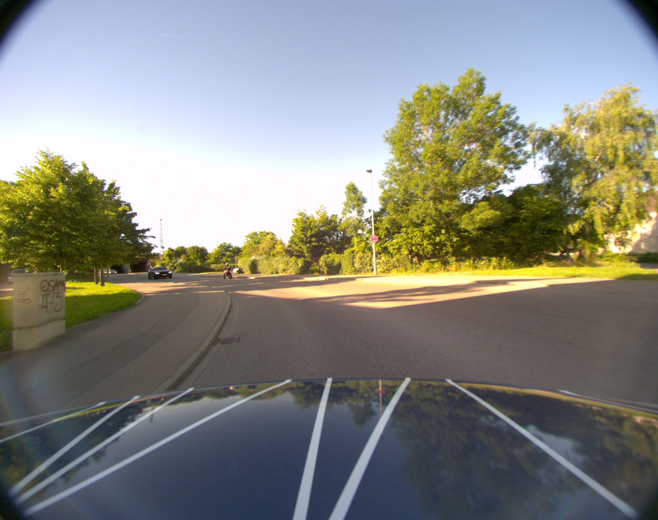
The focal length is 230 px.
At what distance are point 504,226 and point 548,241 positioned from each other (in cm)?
296

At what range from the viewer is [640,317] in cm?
506

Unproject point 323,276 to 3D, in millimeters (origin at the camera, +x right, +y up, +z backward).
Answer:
(-631, -1278, -21580)

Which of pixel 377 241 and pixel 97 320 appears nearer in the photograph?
pixel 97 320

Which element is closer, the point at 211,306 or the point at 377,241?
the point at 211,306

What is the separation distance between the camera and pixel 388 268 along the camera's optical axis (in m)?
19.6

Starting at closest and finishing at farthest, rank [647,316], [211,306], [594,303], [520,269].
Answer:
1. [647,316]
2. [594,303]
3. [211,306]
4. [520,269]

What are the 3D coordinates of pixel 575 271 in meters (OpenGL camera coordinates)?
(14.03, -0.50, -13.22)

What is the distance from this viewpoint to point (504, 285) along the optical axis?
10.0 meters

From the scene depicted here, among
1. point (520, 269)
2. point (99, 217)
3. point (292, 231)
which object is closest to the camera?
point (99, 217)

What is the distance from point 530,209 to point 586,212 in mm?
3194

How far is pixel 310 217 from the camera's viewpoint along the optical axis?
79.1ft

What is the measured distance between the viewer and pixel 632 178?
14.0 metres

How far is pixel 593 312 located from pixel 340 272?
16812 millimetres

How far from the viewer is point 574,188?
15.9 metres

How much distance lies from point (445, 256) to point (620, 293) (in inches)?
433

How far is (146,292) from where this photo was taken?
47.3ft

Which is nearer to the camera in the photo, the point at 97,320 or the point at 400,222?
the point at 97,320

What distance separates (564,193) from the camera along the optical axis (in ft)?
60.1

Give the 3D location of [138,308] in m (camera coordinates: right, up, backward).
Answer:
(-7.46, -1.78, -9.01)

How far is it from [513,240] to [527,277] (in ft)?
21.7

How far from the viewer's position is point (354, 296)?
1017cm

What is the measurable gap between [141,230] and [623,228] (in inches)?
1464
